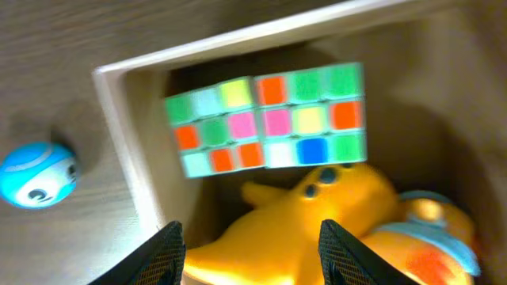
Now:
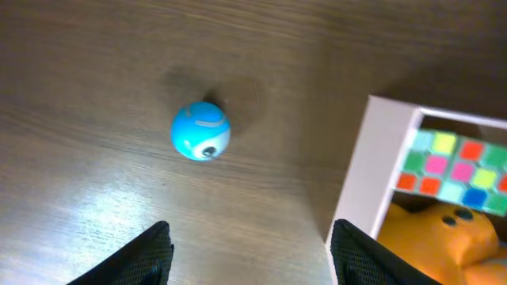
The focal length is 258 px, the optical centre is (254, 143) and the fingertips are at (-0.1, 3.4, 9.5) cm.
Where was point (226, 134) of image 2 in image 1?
[60, 169]
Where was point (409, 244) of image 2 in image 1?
[272, 235]
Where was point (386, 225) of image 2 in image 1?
[251, 216]
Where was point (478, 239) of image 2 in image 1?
[348, 203]
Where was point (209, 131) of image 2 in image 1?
[28, 173]
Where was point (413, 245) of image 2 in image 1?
[274, 237]
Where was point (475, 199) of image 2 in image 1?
[314, 153]
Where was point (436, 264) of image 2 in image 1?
[294, 255]
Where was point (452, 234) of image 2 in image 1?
[313, 208]
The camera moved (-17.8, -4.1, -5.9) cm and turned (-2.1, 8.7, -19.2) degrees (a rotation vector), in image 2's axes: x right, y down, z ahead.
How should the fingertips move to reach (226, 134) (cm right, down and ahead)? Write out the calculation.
Same point in image 1: (60, 169)
Lens distortion: small
With the camera's turn undone = (60, 169) rotated by (2.1, -8.7, 19.2) degrees = (-5, 81)
Disparity in x = -5 - 226 = -231 px
Pixels from centre = -5 - 254 = -259 px
Depth = (focal length × move right - pixels from centre × move ahead) / disparity = (258 × (-17.8) - (-259) × (-5.9)) / (-231) = (-4592.4 - 1528.1) / (-231) = -6120.5 / (-231) = 26.5 cm
Right of the camera = (x - centre x) × depth / focal length = (226 - 254) × 26.5 / 258 = -2.9 cm
Down from the camera = (y - centre y) × depth / focal length = (134 - 143) × 26.5 / 258 = -0.9 cm
From the fingertips = (right, down, depth) - fingertips = (-2.9, -0.9, 26.5) - (-0.1, 3.4, 9.5) = (-2.8, -4.3, 17.0) cm
Would closing now pinch that exact spot? no
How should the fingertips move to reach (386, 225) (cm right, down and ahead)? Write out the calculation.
Same point in image 1: (251, 216)
Lens distortion: small
With the camera's turn undone = (251, 216) rotated by (2.1, -8.7, 19.2) degrees = (190, 196)
Disparity in x = 190 - 386 = -196 px
Pixels from centre = 190 - 254 = -64 px
Depth = (focal length × move right - pixels from centre × move ahead) / disparity = (258 × (-17.8) - (-64) × (-5.9)) / (-196) = (-4592.4 - 377.6) / (-196) = -4970 / (-196) = 25.4 cm
Right of the camera ≈ 13.1 cm
Down from the camera ≈ 8.2 cm
From the fingertips = (right, down, depth) - fingertips = (13.1, 8.2, 25.4) - (-0.1, 3.4, 9.5) = (13.2, 4.8, 15.9) cm
Would closing now pinch that exact spot? no
